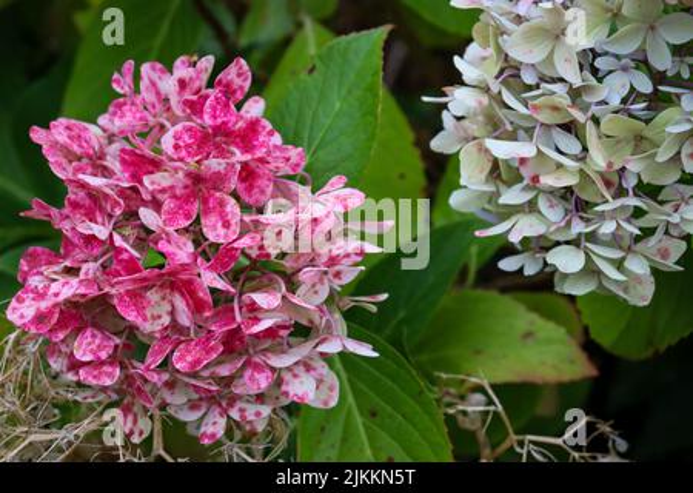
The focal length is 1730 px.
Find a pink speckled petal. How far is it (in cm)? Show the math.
Pixel: (219, 216)
Edge pixels: (213, 191), (225, 242)
Size in the image = √((225 - 213)² + (242 - 191)²) = 52 px
Actual size ≈ 1.9 cm
Distance = focal length · actual size / size in the image = 1730 · 1.9 / 52 = 63.2 cm
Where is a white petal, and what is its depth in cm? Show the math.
Pixel: (510, 148)
Edge pixels: (484, 144), (535, 151)
Size in the image = √((535 - 484)² + (151 - 144)²) = 51 px
Actual size ≈ 1.9 cm
Distance = focal length · actual size / size in the image = 1730 · 1.9 / 51 = 64.5 cm
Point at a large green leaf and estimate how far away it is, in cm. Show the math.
Pixel: (499, 342)
Edge pixels: (427, 328), (593, 367)
Size in the image = √((593 - 427)² + (367 - 328)²) = 171 px
Actual size ≈ 8.0 cm
Distance = focal length · actual size / size in the image = 1730 · 8.0 / 171 = 80.9 cm
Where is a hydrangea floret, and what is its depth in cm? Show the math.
Pixel: (190, 259)
Edge pixels: (128, 62), (248, 432)
Size in the image = √((248 - 128)² + (432 - 62)²) = 389 px
Actual size ≈ 14.5 cm
Distance = focal length · actual size / size in the image = 1730 · 14.5 / 389 = 64.5 cm
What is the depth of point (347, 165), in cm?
72.9
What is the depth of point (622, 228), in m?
0.649
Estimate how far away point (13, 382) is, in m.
0.680
